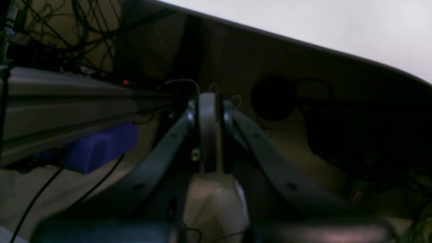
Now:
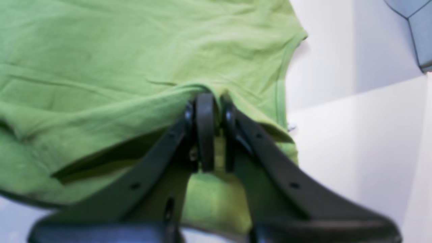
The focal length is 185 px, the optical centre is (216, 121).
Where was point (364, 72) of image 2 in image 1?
out of view
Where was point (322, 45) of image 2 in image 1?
out of view
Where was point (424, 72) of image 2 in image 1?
out of view
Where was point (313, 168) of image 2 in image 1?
out of view
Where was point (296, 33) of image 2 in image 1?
out of view
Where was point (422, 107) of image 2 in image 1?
out of view
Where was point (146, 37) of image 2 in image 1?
out of view
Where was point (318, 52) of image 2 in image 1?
out of view
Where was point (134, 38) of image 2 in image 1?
out of view
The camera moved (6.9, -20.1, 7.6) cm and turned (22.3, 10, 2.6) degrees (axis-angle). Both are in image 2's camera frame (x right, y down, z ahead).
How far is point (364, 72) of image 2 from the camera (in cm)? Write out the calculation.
Same point in image 1: out of view, so can't triangulate
Depth ≈ 24.6 cm
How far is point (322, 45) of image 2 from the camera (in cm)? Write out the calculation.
Same point in image 1: out of view, so can't triangulate
Depth ≈ 24.1 cm
